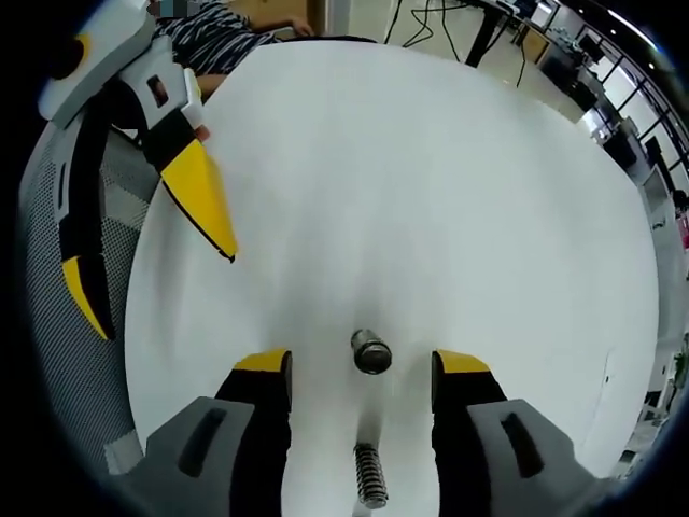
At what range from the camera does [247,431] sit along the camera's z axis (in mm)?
46

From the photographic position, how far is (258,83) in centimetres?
20.3

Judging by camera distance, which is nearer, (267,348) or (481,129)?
(267,348)

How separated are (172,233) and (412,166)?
212 mm

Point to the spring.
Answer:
[370,477]

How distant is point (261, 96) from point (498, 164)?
0.27 m

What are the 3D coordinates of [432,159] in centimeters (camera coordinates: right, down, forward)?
(6.8, -8.3, 17.8)

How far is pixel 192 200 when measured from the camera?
7.0 cm

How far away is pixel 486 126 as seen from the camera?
7.84 inches

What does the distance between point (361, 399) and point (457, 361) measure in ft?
0.24

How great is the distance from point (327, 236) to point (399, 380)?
0.11 m

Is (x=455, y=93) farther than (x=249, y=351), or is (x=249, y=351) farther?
(x=455, y=93)

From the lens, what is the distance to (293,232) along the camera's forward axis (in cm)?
15.5

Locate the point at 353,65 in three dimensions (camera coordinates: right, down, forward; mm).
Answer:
(0, -243, 217)

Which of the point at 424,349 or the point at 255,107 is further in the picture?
the point at 255,107

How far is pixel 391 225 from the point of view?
159 mm

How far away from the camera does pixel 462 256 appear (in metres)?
0.16

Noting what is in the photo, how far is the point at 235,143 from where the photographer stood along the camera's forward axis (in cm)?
17.5
